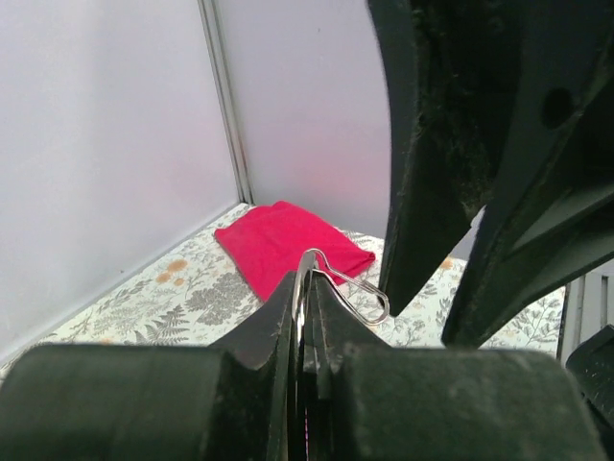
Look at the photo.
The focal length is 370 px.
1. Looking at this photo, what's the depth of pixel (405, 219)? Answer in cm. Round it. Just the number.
14
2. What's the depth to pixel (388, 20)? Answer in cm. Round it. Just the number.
13
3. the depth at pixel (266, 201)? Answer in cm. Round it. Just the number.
96
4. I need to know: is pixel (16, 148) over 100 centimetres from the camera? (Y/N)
N
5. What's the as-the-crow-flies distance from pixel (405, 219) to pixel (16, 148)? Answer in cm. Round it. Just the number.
64
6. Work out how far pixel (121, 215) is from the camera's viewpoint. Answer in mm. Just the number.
715
